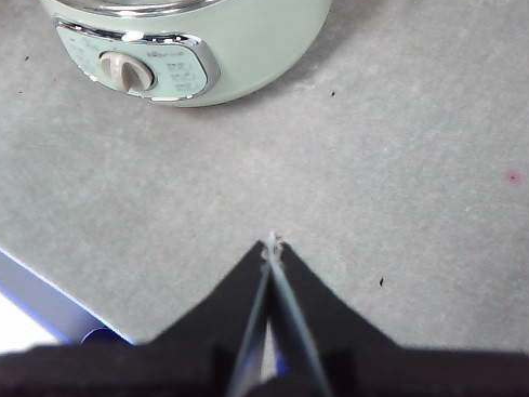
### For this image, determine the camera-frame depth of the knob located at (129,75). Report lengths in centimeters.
35.2 centimeters.

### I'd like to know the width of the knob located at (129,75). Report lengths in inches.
1.6 inches.

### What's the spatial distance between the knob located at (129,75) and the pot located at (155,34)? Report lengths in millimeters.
43 millimeters.

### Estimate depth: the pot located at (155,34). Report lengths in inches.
12.8 inches.

